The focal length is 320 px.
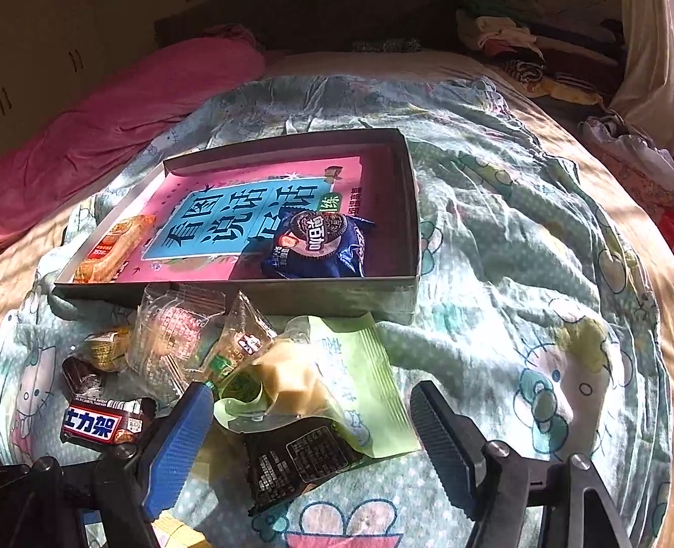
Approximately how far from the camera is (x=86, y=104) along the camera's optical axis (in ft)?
1.666

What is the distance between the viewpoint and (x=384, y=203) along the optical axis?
250 mm

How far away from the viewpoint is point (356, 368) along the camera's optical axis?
152 millimetres

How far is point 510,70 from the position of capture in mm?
1051

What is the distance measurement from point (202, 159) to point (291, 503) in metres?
0.374

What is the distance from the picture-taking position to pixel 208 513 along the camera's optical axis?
0.367 feet

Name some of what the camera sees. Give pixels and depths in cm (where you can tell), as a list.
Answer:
- pink quilt (112,118): 53.7 cm
- shallow grey box (412,210)
- black packet (296,461): 11.6 cm
- blue Oreo pack (322,246): 18.4 cm
- green packet (363,384): 14.6 cm
- Hello Kitty sheet (496,261): 20.7 cm

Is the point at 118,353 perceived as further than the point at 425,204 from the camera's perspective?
No

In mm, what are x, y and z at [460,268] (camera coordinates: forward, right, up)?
(206, 86, 5)

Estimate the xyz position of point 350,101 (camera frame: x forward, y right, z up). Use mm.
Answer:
(509, 29, 313)

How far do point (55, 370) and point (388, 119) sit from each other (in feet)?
1.718

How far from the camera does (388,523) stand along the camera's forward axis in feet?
0.337

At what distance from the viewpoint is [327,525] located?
0.347ft

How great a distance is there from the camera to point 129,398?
157 mm

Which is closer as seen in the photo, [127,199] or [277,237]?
[277,237]

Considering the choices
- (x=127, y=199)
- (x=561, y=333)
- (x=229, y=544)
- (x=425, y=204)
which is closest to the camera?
(x=229, y=544)

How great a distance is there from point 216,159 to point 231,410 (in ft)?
1.049

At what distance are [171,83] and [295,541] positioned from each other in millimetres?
958
